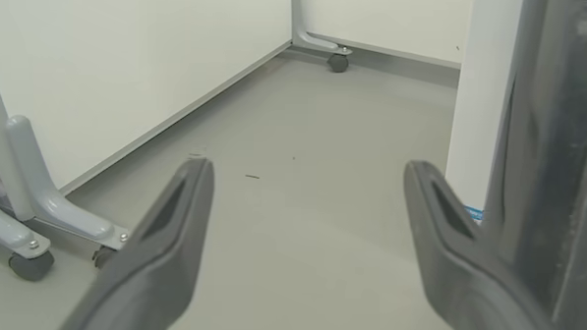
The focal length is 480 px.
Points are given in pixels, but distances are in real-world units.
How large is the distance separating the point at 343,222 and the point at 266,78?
0.65 metres

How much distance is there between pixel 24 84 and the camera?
2.488ft

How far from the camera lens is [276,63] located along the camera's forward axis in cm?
146.0

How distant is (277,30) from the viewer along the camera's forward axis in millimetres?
1282

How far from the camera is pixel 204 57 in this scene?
1.07 m

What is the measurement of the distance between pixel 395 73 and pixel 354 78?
0.12 m

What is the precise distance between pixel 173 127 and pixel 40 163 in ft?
1.31

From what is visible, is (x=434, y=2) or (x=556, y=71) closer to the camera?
(x=556, y=71)

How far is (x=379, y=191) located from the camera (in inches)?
36.58

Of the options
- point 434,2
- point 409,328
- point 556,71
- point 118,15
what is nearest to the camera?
point 556,71

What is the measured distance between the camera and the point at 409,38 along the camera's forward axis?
1.18 meters

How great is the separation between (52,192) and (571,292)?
0.85 metres

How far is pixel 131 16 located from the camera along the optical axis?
2.869 feet

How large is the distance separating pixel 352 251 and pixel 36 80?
57.8 centimetres

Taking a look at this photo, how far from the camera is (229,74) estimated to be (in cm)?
116.6

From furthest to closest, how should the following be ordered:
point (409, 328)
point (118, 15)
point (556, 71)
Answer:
1. point (118, 15)
2. point (409, 328)
3. point (556, 71)

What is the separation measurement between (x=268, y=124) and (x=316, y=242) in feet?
1.36

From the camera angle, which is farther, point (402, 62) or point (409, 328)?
point (402, 62)

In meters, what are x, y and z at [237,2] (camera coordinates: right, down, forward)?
(-0.128, -0.378, 1.101)

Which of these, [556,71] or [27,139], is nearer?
[556,71]

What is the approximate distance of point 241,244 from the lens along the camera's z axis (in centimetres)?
83.1

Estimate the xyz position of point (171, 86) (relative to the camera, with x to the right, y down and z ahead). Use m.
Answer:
(-0.253, -0.164, 1.015)

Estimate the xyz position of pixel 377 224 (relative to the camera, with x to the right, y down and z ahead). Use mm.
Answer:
(149, 105, 854)
